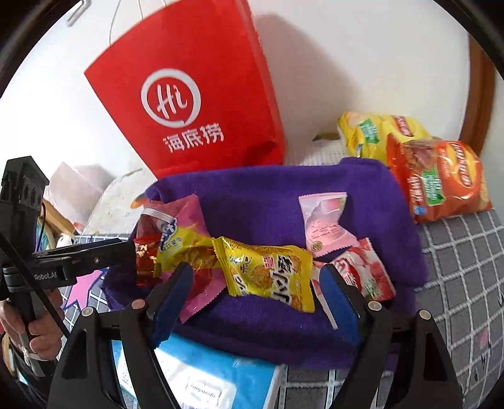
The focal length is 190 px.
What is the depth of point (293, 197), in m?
0.236
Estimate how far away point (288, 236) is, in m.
0.213
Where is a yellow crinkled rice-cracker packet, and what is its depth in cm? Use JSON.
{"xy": [268, 271], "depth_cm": 15.2}
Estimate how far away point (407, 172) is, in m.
0.168
